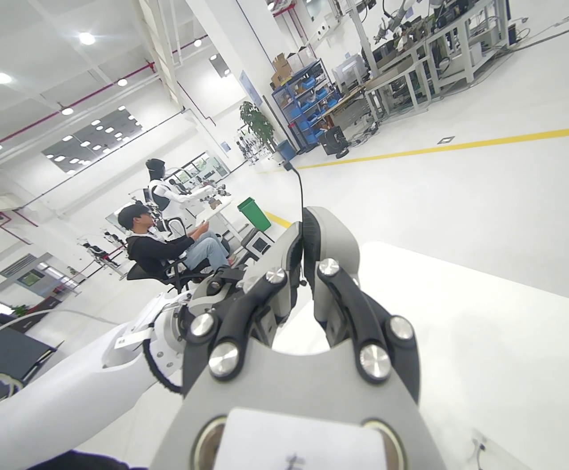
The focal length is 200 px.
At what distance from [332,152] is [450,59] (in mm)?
2060

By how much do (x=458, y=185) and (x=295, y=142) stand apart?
13.963 ft

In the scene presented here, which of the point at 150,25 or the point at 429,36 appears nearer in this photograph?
the point at 429,36

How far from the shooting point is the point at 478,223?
117.8cm

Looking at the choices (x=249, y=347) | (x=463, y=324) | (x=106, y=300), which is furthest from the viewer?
(x=106, y=300)

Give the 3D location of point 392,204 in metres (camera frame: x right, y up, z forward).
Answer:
(0.804, 0.140, 1.751)

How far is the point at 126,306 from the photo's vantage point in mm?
3266

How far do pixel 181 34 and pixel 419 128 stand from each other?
20.159 ft

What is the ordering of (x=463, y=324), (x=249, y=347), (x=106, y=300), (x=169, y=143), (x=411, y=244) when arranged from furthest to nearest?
(x=169, y=143)
(x=106, y=300)
(x=411, y=244)
(x=463, y=324)
(x=249, y=347)

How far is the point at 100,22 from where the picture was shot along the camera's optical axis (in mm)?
3704

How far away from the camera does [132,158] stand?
17.105 feet

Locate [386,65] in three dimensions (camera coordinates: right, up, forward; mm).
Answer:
(1407, 2559, 3281)

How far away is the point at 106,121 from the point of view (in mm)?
4974

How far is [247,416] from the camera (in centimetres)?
4.8

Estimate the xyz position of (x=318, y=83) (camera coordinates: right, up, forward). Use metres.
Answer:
(0.384, 3.100, 4.479)

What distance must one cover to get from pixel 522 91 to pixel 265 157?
210.63 inches

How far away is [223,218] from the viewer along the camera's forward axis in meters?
2.711

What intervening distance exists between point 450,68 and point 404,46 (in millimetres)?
819

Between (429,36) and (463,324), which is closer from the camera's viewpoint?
(463,324)

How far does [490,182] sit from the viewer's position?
1.353 meters

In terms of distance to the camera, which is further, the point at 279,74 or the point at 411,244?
the point at 279,74

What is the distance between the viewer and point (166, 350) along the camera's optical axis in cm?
22.8

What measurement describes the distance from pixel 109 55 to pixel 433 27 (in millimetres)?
6318
